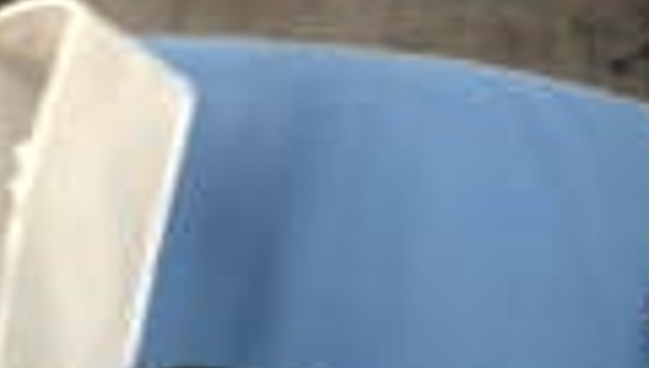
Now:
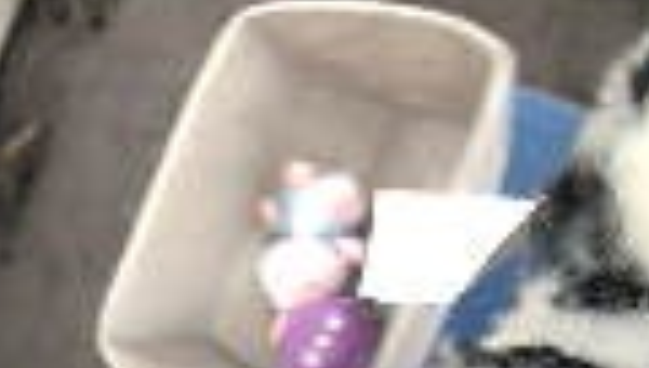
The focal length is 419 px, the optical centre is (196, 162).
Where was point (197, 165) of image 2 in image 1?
out of view
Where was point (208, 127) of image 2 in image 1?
out of view
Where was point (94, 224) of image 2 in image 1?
out of view
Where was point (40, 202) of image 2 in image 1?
out of view
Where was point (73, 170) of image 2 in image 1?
out of view
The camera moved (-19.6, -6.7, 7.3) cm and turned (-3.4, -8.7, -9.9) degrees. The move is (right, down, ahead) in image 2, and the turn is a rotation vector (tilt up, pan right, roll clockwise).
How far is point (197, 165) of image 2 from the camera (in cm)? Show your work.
Match in image 1: out of view, so can't triangulate
Estimated depth ≈ 36.1 cm
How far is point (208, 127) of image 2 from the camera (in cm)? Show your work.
Match in image 1: out of view, so can't triangulate
Estimated depth ≈ 35.8 cm
